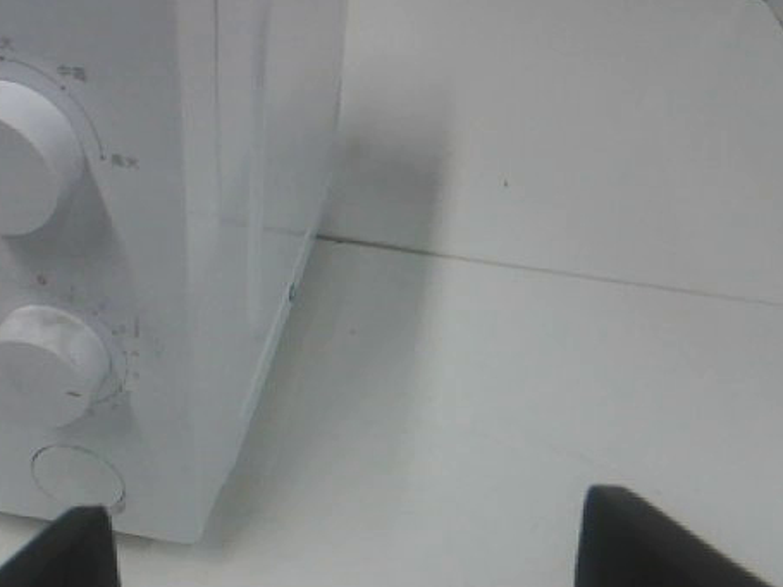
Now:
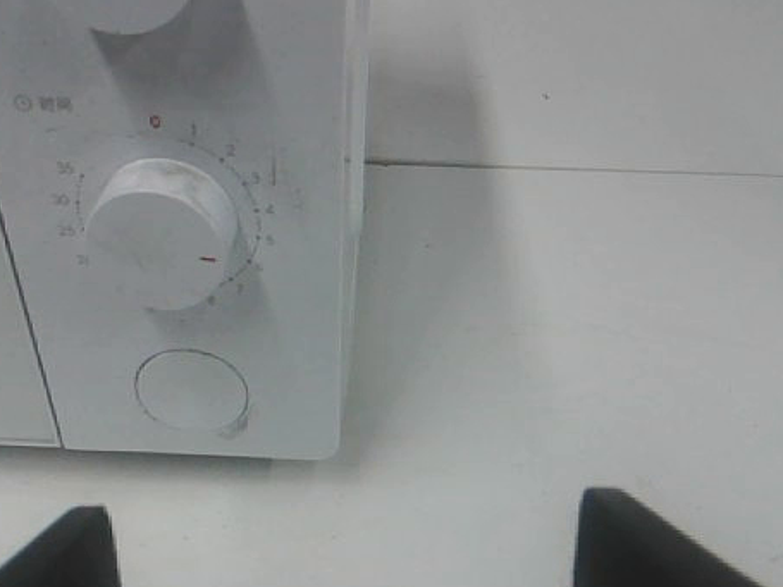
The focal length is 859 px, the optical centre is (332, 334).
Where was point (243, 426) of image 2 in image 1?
[121, 509]
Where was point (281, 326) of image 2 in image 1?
[149, 438]
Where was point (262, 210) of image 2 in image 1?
[129, 353]
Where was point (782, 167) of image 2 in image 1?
[711, 281]
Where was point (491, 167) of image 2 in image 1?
[433, 255]
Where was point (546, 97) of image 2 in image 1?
[508, 185]
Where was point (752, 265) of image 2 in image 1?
[648, 382]
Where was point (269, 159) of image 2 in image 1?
[133, 318]
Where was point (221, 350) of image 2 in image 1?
[101, 450]
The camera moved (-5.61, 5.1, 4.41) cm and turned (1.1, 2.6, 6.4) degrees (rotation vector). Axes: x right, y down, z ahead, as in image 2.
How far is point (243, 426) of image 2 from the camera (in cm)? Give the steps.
Match in image 1: (121, 509)
Lens distortion: small
Corrected for the turn = (121, 509) rotated by (-1.1, -2.6, -6.4) degrees = (100, 553)
Parallax in x = 100 - 243 = -143 px
Pixels from centre = 100 - 332 = -232 px
Depth = (focal length * move right - pixels from centre * move ahead) / parallax = (859 * (-5.61) - (-232) * 4.41) / (-143) = (-4818.99 - (-1023.12)) / (-143) = -3795.87 / (-143) = 26.5 cm
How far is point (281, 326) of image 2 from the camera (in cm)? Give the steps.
Match in image 1: (149, 438)
Lens distortion: small
Corrected for the turn = (149, 438) rotated by (-1.1, -2.6, -6.4) degrees = (121, 478)
Parallax in x = 121 - 281 = -160 px
Pixels from centre = 121 - 332 = -211 px
Depth = (focal length * move right - pixels from centre * move ahead) / parallax = (859 * (-5.61) - (-211) * 4.41) / (-160) = (-4818.99 - (-930.51)) / (-160) = -3888.48 / (-160) = 24.3 cm
